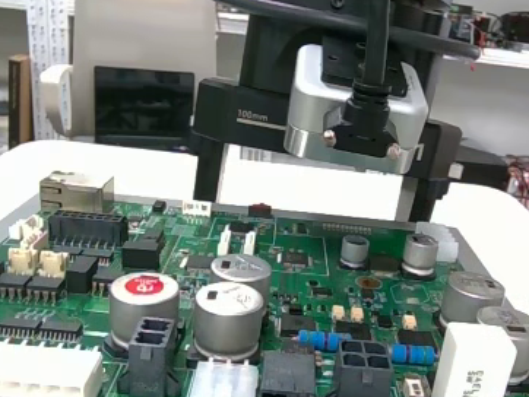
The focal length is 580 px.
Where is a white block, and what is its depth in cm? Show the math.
Location: (472, 374)
Edge pixels: (438, 373), (506, 389)
Apparent span = √((506 − 438)² + (389 − 373)²) = 70 px
Actual span ≈ 1.6 cm
Depth = focal length × actual span ÷ apparent span = 580 × 1.6 ÷ 70 = 13.3 cm
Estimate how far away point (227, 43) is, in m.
2.504
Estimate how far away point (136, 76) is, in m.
1.743
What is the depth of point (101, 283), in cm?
18.8
